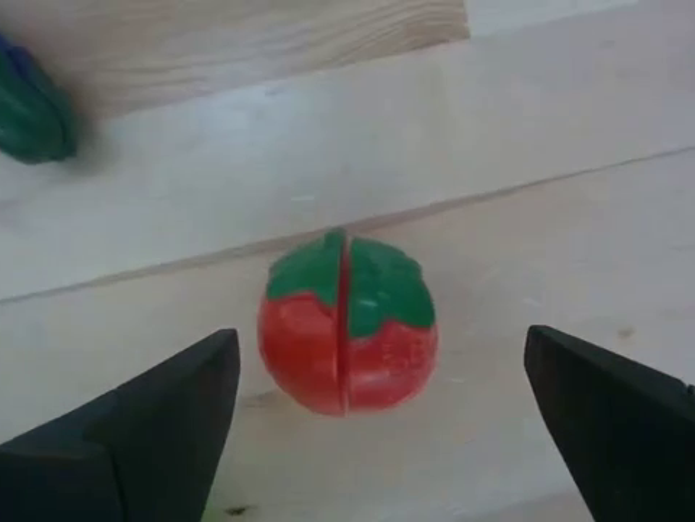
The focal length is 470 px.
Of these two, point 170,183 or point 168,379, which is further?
point 170,183

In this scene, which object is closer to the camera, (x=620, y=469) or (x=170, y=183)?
(x=620, y=469)

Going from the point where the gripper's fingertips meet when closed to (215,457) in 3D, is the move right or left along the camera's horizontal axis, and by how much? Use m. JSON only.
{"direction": "left", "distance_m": 0.034}

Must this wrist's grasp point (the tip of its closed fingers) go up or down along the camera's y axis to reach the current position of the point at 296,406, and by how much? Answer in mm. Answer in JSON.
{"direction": "down", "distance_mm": 24}

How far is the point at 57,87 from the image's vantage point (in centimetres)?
13.1

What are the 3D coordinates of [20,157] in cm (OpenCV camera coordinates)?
(-8.3, -2.6, 11.7)

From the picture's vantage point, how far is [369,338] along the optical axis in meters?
0.097

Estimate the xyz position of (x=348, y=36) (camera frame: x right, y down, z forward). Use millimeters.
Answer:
(0, -64, 134)

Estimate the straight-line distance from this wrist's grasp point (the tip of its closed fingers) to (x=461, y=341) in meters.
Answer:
0.041

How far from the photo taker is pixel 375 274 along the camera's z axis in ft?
0.337

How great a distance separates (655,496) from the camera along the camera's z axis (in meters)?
0.069

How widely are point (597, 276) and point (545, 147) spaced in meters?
0.041

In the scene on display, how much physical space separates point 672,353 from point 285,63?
144 mm

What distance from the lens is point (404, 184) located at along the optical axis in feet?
0.450

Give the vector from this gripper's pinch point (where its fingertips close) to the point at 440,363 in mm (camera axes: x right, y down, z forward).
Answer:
(19, 11, 31)

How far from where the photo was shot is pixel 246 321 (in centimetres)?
13.8

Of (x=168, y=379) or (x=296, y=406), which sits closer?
(x=168, y=379)

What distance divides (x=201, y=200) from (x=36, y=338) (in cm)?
6.4

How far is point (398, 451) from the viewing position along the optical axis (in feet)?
0.465

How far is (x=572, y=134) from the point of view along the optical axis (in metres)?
0.138

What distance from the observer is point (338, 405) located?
105 millimetres

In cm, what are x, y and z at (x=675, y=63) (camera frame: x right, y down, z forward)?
(9.6, -5.8, 13.8)

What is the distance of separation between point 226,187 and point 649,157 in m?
0.124

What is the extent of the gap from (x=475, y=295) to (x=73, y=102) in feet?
0.423

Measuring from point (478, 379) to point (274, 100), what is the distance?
3.99 inches
